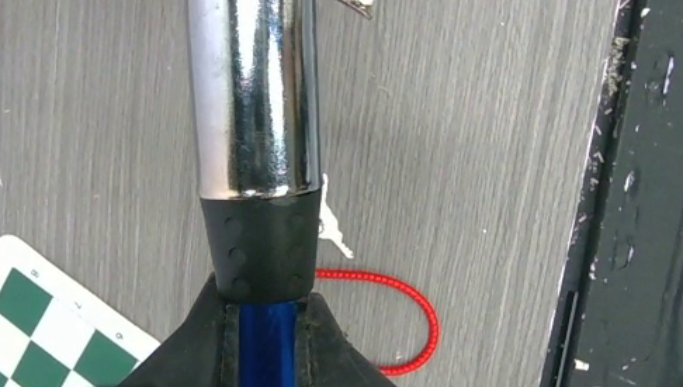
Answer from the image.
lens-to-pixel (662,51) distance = 0.338 m
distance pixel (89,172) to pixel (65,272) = 0.071 m
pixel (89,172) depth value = 0.389 m
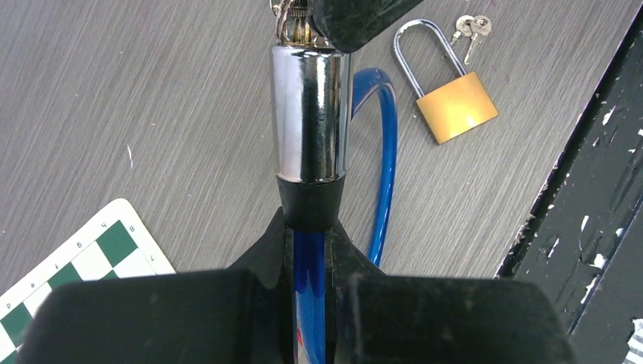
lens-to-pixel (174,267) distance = 0.334 m
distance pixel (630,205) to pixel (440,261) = 0.164 m
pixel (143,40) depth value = 0.346 m
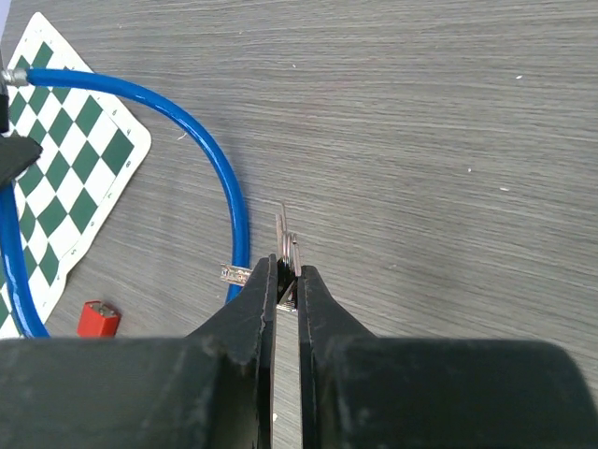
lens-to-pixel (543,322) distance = 0.206 m
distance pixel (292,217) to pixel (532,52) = 0.175 m
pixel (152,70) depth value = 0.391 m
